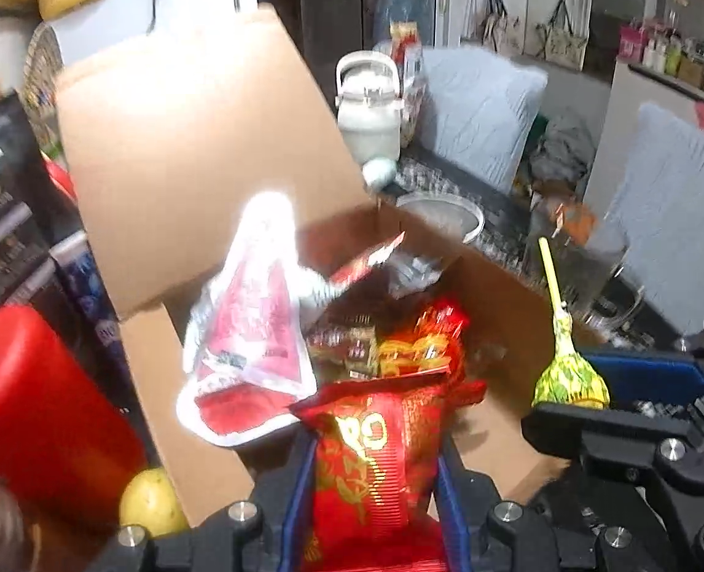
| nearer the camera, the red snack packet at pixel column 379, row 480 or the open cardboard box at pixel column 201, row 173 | red snack packet |
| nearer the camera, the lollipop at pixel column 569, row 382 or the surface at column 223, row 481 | lollipop at pixel column 569, row 382 |
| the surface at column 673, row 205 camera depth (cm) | 50.2 |
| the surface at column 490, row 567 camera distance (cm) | 5.6 |
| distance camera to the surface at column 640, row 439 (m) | 0.068 |
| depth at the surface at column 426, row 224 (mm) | 279 |
